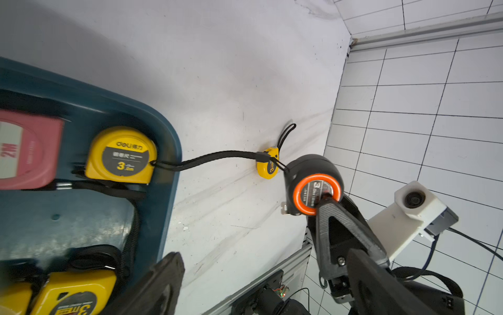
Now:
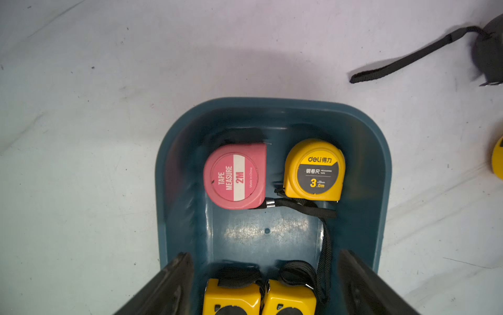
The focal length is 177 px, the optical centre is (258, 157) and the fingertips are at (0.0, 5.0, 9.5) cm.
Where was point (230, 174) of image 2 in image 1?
out of view
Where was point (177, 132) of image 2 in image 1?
out of view
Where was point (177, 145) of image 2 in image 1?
out of view
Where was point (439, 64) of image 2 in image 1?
[235, 101]
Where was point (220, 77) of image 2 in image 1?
out of view
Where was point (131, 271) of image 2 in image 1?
out of view
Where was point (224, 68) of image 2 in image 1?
out of view
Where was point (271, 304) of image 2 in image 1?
[49, 297]
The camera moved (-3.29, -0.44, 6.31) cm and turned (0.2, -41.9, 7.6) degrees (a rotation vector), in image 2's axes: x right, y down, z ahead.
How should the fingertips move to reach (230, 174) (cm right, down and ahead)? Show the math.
Match in image 1: out of view, so can't triangulate
Depth by eye ≈ 15.4 cm
Right of the camera ≈ -2.5 cm
Down from the camera ≈ 1.3 cm
From the fingertips = (right, down, depth) - fingertips = (-2.5, 1.3, 15.4) - (0.0, 5.0, 9.5) = (-2.5, -3.7, 5.9) cm
Between the fingers? no
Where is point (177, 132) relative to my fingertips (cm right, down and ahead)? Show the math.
Match in image 1: out of view, so can't triangulate
Depth by eye ≈ 10.7 cm
Right of the camera = (x - centre x) × depth / focal length = (177 - 258) × 10.7 / 177 = -4.9 cm
Down from the camera = (y - centre y) × depth / focal length = (132 - 157) × 10.7 / 177 = -1.5 cm
From the fingertips = (right, down, depth) - fingertips = (-4.9, -1.5, 10.7) - (0.0, 5.0, 9.5) = (-4.9, -6.5, 1.2) cm
Between the fingers? no
